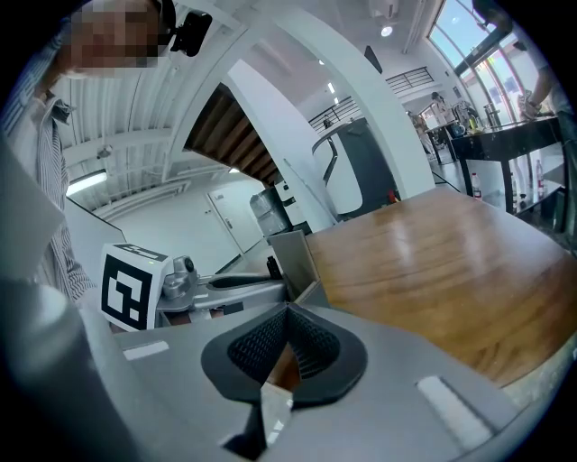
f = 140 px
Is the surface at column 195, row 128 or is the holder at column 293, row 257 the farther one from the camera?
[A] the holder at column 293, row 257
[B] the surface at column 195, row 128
B

